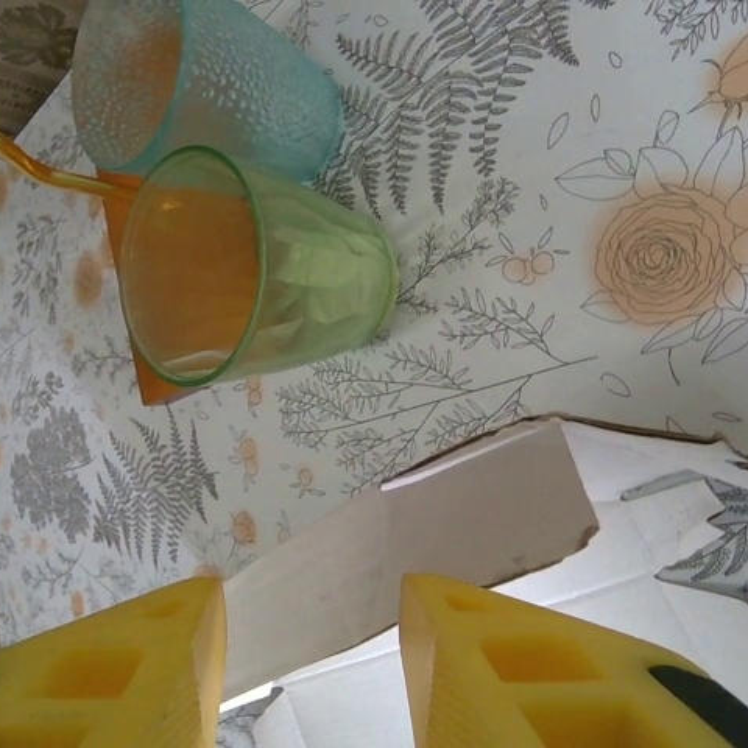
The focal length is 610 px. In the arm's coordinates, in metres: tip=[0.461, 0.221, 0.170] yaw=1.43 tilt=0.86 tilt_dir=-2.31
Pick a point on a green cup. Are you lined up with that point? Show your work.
Green cup: pixel (198, 289)
Where the gripper would land if lowered vertically: (624, 476)
Gap right in the image ≈ -0.147 m
Gap up in the image ≈ 0.073 m
Image right, in the arm's axes = (cos(yaw), sin(yaw)) = (cos(1.43), sin(1.43)) = (0.140, 0.990)
Image up, in the arm's axes = (-sin(yaw), cos(yaw)) = (-0.990, 0.140)
Move = gap right × image right + gap up × image up = -0.147 × (0.140, 0.990) + 0.073 × (-0.990, 0.140) = (-0.093, -0.135) m
Target = tip + move = (0.461, 0.221) + (-0.093, -0.135) = (0.368, 0.086) m
Length of the move = √((-0.093)² + (-0.135)²) = 0.164 m
Lined up (within 0.02 m)? 0.164 ≥ 0.02, so no
